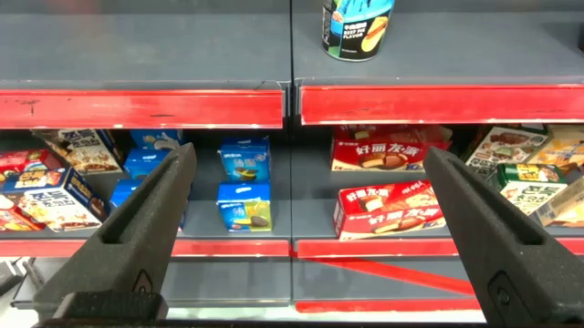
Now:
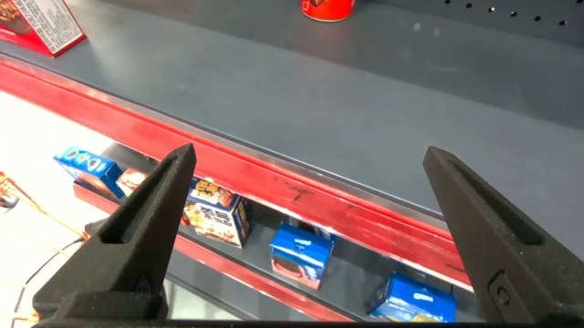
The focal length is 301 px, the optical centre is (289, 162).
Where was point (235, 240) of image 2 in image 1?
[91, 218]
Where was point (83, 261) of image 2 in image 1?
on the gripper
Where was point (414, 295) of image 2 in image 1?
[235, 192]
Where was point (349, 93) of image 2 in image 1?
[77, 28]
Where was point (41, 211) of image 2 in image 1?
out of view
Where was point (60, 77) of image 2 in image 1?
out of view
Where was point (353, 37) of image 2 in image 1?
out of view
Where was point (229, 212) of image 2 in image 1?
[61, 188]
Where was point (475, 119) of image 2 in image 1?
[186, 22]
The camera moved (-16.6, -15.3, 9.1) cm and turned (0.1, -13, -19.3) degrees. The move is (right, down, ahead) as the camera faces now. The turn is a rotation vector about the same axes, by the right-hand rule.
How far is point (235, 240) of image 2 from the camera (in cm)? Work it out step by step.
In image 1: (91, 218)
Lens distortion: small
Without the rotation = (91, 218) rotated by (-0.1, 13, 19.3) degrees = (170, 162)
Shift in y = 162 - 240 = -78 px
Pixels from centre = 162 - 162 = 0 px
Depth = (focal length × move down - pixels from centre × move ahead) / shift = (301 × (-15.3) - 0 × 9.1) / (-78) = (-4605.3 - 0) / (-78) = -4605.3 / (-78) = 59.0 cm
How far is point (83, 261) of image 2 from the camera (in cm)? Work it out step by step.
In image 1: it moves with the camera, so can't triangulate
Depth ≈ 7.1 cm
